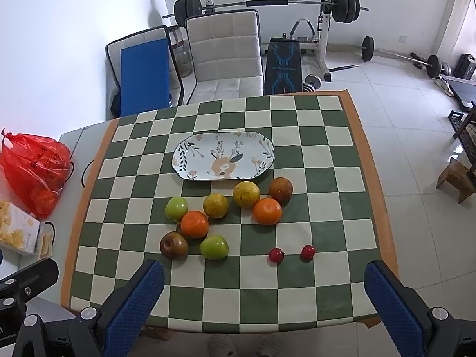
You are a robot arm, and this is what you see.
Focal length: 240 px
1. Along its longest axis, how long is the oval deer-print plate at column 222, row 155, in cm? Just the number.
27.7
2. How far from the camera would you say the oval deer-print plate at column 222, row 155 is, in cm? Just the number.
63.5
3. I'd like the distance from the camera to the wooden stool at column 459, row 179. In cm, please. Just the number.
118.1
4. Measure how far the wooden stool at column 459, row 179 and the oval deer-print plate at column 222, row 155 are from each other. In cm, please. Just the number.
148.3
